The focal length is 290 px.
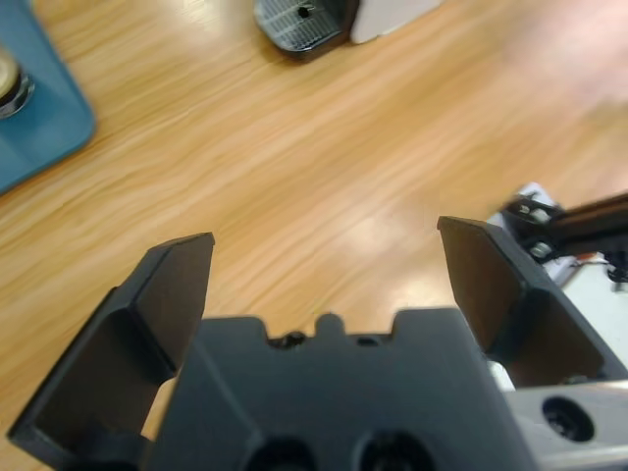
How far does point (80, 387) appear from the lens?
0.198 ft

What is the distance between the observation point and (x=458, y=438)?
3.9cm

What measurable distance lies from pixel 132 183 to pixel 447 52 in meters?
0.421

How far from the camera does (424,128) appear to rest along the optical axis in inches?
14.35

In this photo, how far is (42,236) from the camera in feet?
0.914

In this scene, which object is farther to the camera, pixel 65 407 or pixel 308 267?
pixel 308 267

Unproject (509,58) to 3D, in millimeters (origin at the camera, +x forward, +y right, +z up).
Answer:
(401, 264, 274)

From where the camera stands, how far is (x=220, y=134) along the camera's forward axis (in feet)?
1.054

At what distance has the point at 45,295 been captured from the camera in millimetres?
272

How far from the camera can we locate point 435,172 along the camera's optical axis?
35.9 cm

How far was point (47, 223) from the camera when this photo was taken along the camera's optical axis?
0.281 meters

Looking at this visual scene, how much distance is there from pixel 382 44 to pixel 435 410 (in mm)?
442

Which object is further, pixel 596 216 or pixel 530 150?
pixel 530 150

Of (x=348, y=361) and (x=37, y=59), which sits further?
(x=37, y=59)

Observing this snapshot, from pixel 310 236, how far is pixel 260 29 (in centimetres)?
25.6

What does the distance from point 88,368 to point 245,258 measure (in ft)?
0.814

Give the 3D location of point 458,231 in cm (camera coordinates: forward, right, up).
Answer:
(10.6, 5.0, 0.9)
